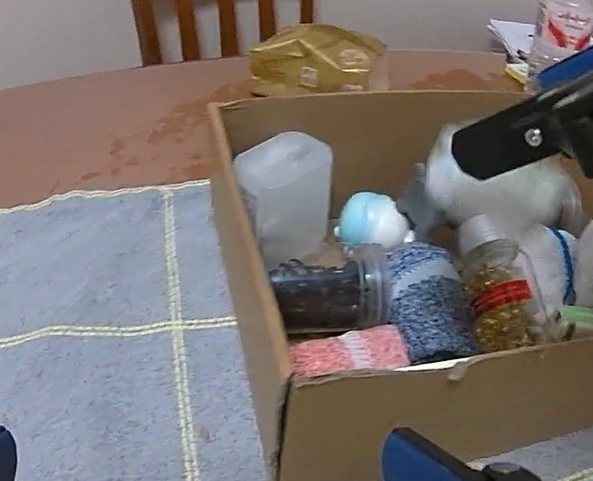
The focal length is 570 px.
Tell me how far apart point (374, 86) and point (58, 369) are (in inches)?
16.31

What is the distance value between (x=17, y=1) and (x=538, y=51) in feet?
3.18

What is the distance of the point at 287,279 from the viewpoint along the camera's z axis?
0.32 m

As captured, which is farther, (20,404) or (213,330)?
(213,330)

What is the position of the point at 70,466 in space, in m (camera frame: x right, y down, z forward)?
(-0.117, 0.119, 0.263)

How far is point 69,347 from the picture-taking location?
32.4 cm

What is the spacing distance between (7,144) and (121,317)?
0.29 metres

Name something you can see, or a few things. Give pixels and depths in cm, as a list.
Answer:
- gold-filled jar [503,298]: 31.5 cm
- cardboard box [472,404]: 22.7 cm
- white container [287,184]: 33.9 cm
- bench [70,116]: 56.0 cm
- blue towel [55,282]: 36.4 cm

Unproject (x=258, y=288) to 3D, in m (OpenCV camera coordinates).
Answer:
(-0.015, 0.019, 0.226)

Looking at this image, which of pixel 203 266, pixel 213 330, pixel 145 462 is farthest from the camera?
pixel 203 266

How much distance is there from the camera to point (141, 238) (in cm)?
40.5

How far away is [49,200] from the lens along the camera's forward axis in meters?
0.44

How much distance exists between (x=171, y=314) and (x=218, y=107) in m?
0.14

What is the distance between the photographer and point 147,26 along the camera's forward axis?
1.03m

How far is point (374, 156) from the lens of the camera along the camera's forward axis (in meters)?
0.41

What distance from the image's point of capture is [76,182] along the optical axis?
46.7cm

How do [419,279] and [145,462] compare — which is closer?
[145,462]

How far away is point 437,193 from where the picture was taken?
345 millimetres
